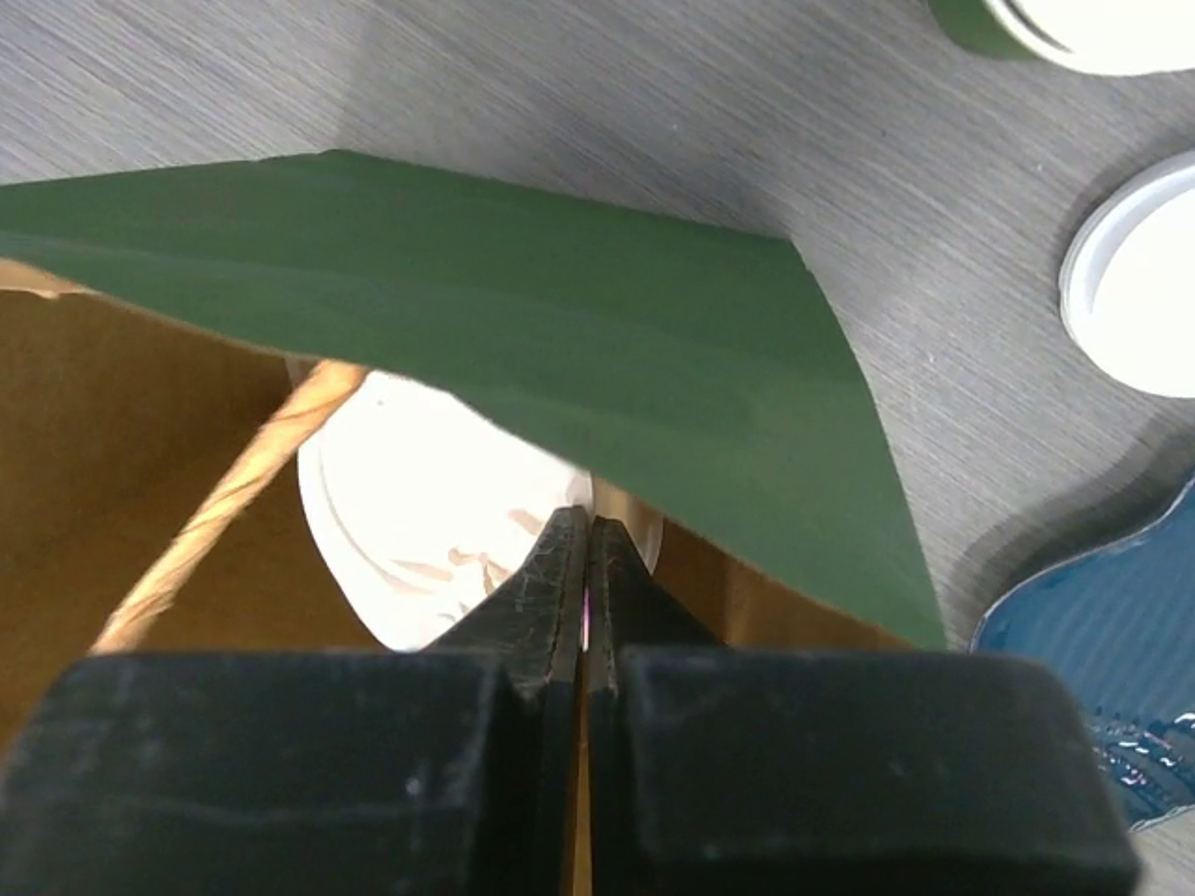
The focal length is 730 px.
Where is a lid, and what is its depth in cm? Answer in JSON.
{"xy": [1126, 280], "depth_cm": 26.2}
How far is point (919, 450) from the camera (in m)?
0.329
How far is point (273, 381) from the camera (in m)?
0.310
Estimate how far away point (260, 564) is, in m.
0.243
